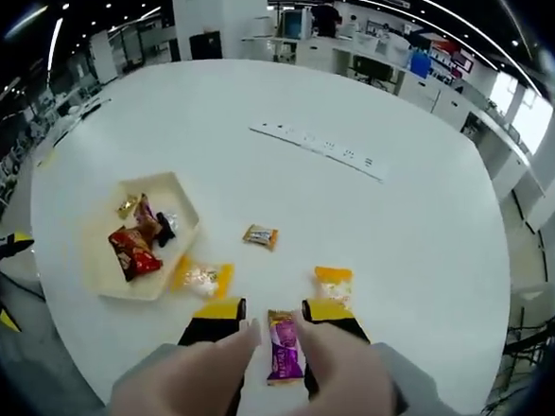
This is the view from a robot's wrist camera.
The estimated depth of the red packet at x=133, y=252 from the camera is 20.3 cm.
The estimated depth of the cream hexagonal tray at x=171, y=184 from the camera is 27.9 cm.
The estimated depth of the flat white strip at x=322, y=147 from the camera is 37.8 cm.
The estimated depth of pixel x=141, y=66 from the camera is 356.5 cm.
